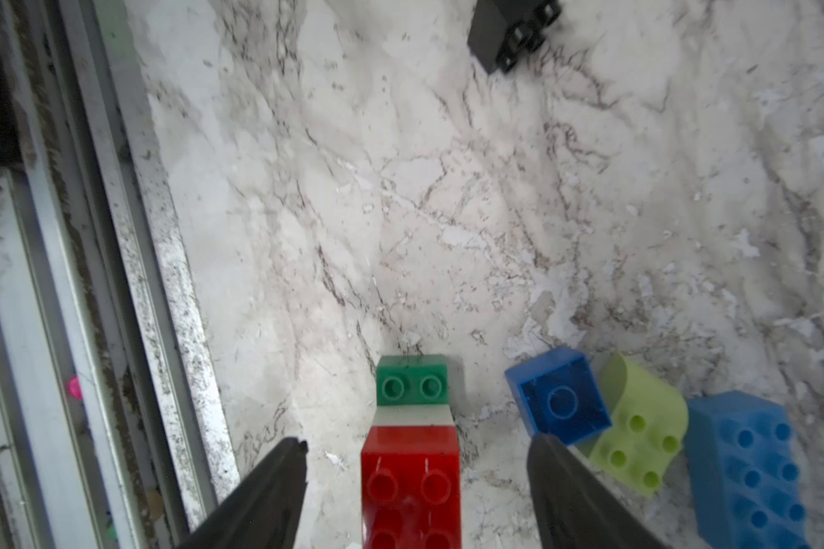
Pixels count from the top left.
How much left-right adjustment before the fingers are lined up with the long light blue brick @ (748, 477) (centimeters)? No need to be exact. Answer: Right 15 cm.
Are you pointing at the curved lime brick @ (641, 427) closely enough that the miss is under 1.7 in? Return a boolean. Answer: False
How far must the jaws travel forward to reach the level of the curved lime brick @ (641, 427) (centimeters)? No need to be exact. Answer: 3 cm.
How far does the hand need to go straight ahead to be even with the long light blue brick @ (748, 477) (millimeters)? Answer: 26 mm.
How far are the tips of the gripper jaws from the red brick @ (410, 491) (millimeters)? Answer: 12 mm.
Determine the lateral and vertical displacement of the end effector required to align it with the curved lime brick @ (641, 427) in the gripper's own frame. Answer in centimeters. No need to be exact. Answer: Right 10 cm, then down 3 cm.
